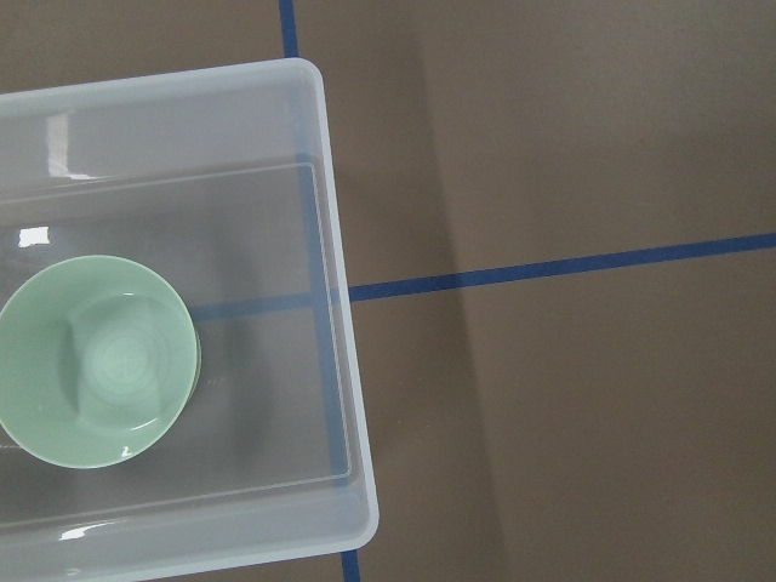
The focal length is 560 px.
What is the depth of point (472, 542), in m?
0.35
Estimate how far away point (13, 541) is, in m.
0.35
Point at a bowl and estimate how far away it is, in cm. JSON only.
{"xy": [96, 360], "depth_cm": 36.6}
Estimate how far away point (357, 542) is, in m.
0.26
